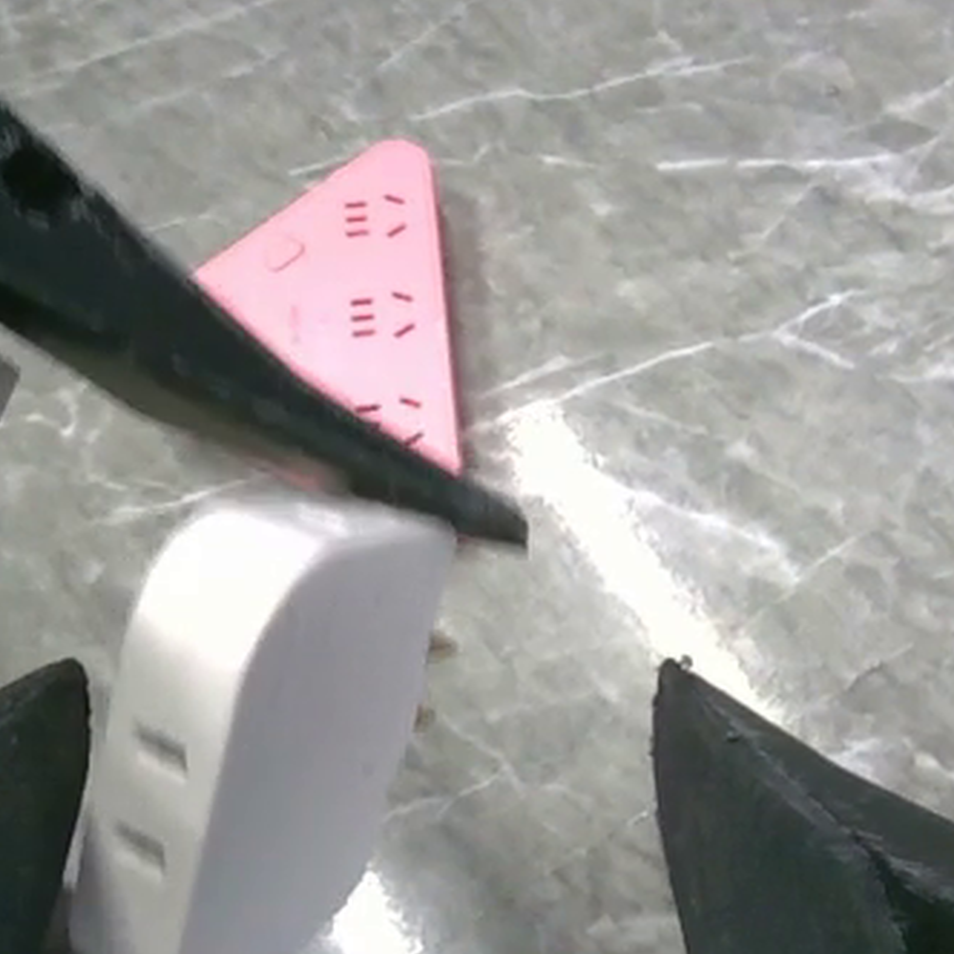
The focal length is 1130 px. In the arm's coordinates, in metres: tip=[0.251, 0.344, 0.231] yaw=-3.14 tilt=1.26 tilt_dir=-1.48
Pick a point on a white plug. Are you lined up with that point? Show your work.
White plug: at (271, 676)
Where the gripper would land if lowered vertically: (363, 694)
Error right in the picture: about -0.003 m
Error up in the picture: about -0.004 m
Picture right, in the arm's axes = (cos(yaw), sin(yaw)) = (cos(-3.14), sin(-3.14)) = (-1.000, -0.002)
Picture up, in the arm's axes = (-sin(yaw), cos(yaw)) = (0.002, -1.000)
Move = error right * picture right + error up * picture up = -0.003 * (-1.000, -0.002) + (-0.004) * (0.002, -1.000) = (0.003, 0.004) m
New position = tip + move = (0.251, 0.344) + (0.003, 0.004) = (0.254, 0.348) m
Length of the move = sqrt(0.003^2 + 0.004^2) = 0.005 m
Lined up (within 0.02 m)? 0.005 < 0.02, so yes
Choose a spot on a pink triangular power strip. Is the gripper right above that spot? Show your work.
Pink triangular power strip: at (340, 280)
Where the gripper would land if lowered vertically: (363, 694)
Error right in the picture: about -0.072 m
Error up in the picture: about 0.197 m
Picture right, in the arm's axes = (cos(yaw), sin(yaw)) = (cos(-3.14), sin(-3.14)) = (-1.000, -0.002)
Picture up, in the arm's axes = (-sin(yaw), cos(yaw)) = (0.002, -1.000)
Move = error right * picture right + error up * picture up = -0.072 * (-1.000, -0.002) + 0.197 * (0.002, -1.000) = (0.072, -0.197) m
New position = tip + move = (0.251, 0.344) + (0.072, -0.197) = (0.323, 0.147) m
Length of the move = sqrt(0.072^2 + (-0.197)^2) = 0.210 m
Lined up (within 0.02 m)? 0.210 >= 0.02, so no
